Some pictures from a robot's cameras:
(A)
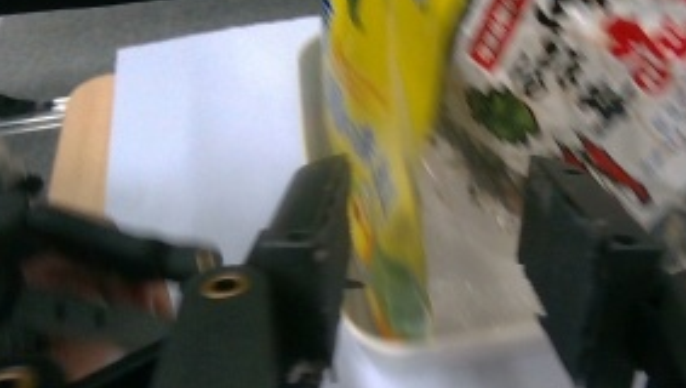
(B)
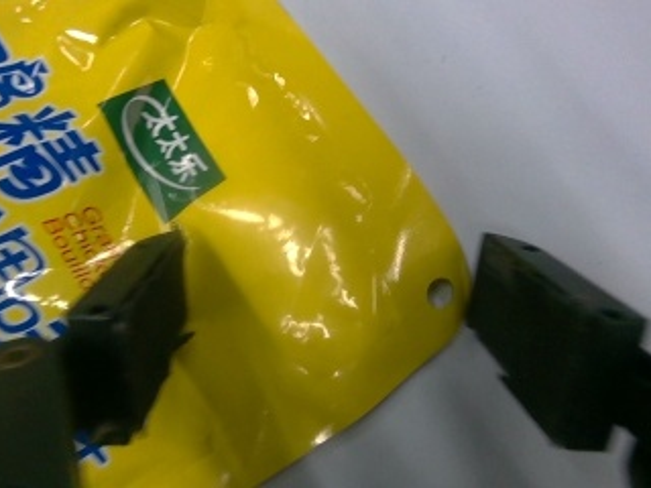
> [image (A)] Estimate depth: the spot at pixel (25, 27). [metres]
1.505 m
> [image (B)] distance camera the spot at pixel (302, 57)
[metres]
0.115 m
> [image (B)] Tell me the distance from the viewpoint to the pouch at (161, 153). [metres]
0.102 m
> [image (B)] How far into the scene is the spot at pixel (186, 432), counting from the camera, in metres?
0.092 m
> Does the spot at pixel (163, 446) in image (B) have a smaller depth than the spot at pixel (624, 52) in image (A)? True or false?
true
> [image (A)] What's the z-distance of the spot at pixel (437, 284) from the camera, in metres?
0.259 m
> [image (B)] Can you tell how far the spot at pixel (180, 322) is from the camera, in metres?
0.079 m
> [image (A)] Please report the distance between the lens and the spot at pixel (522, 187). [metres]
0.224 m
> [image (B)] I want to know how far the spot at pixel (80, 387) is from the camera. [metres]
0.059 m
